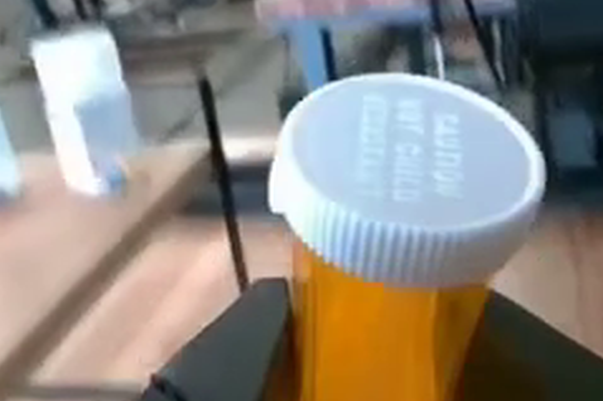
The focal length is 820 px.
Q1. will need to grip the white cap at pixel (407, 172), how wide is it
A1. 2.6 centimeters

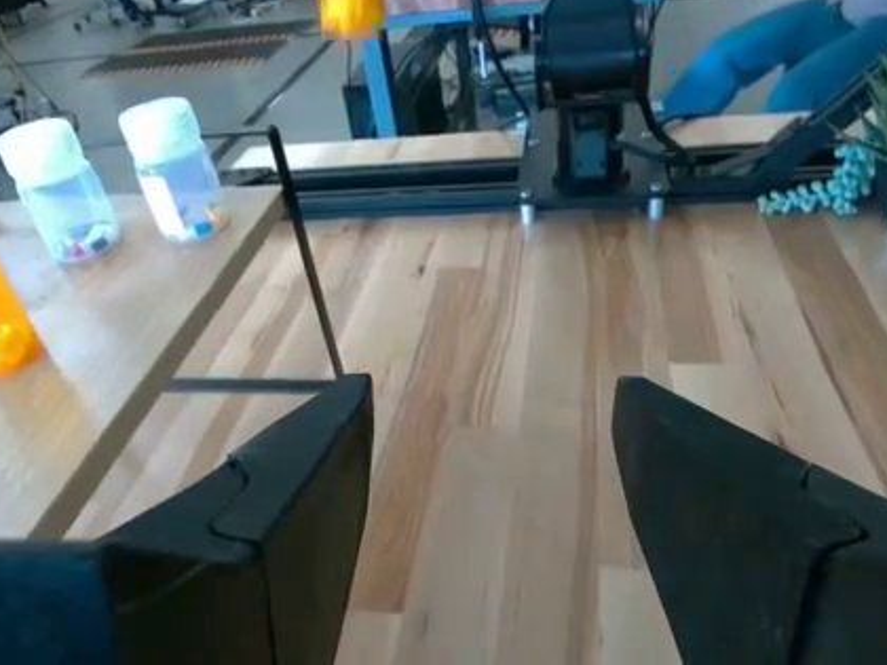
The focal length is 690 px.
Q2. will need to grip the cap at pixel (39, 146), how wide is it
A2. 3.2 centimeters

